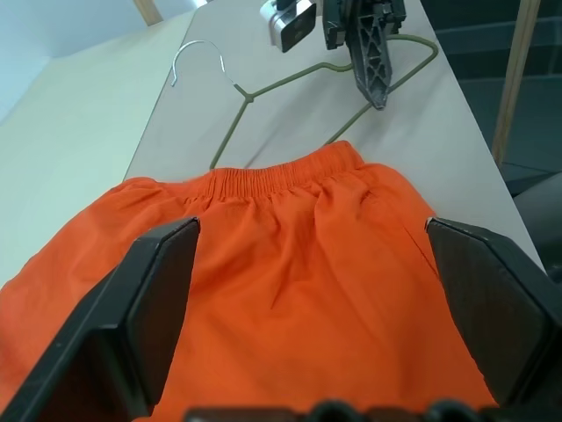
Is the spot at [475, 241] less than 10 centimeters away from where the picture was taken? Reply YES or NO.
YES

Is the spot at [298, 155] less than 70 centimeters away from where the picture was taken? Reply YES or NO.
YES

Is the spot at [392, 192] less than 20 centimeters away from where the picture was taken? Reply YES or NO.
NO

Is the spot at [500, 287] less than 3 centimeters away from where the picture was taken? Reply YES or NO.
NO

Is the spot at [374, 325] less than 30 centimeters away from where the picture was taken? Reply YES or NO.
YES

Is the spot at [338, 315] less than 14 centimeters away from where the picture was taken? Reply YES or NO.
NO

